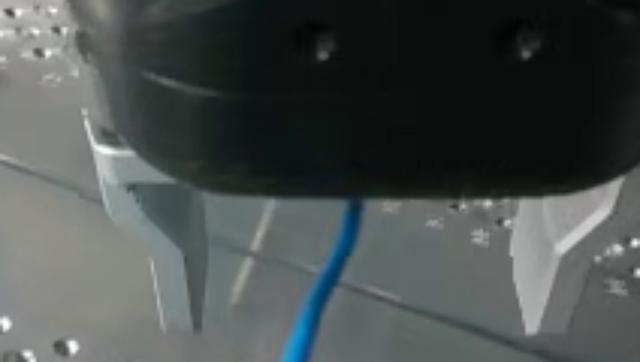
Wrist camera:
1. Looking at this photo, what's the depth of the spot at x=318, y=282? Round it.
About 31 centimeters.
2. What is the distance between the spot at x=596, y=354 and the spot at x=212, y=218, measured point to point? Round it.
About 15 centimeters.
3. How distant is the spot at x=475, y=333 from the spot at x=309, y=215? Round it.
About 8 centimeters.
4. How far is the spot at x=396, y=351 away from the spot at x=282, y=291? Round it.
About 4 centimeters.
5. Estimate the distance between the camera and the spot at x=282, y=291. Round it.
About 31 centimeters.
